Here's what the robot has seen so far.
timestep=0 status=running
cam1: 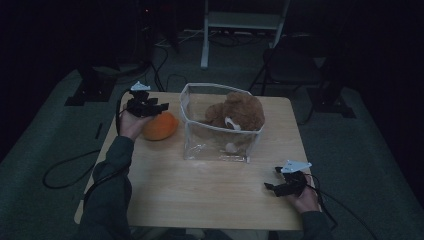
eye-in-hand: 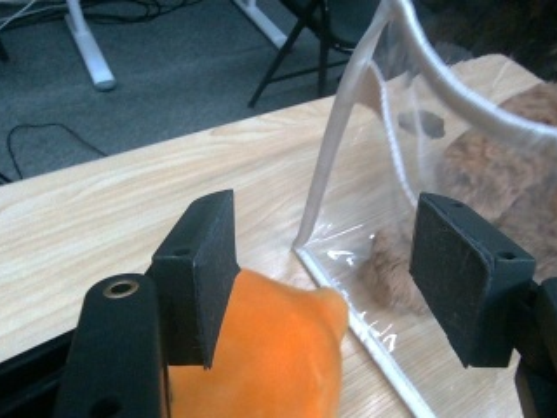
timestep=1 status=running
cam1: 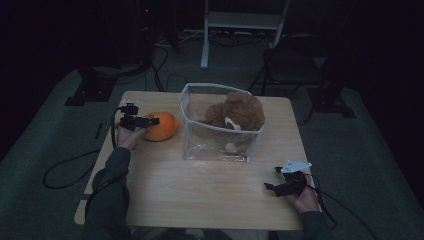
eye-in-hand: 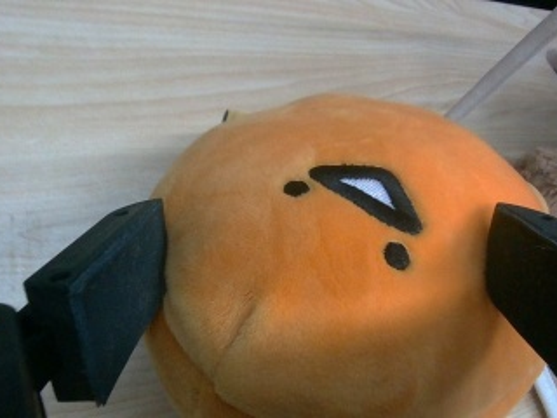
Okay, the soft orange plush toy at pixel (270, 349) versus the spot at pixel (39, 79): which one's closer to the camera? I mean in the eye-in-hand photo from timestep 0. soft orange plush toy at pixel (270, 349)
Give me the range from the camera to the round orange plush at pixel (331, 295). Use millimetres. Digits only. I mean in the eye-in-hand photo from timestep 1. 83
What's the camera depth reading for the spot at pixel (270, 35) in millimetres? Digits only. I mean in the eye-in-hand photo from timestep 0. 1609
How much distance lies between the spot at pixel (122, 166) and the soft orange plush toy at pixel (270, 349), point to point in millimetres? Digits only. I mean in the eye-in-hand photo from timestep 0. 251
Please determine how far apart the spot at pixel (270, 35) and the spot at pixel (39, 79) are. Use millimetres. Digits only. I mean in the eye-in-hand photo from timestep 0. 896
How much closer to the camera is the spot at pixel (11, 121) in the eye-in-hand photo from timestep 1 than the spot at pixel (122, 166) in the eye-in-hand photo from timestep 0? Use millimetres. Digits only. 174
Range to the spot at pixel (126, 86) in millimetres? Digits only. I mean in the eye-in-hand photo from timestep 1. 199
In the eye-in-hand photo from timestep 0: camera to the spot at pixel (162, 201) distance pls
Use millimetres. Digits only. 327
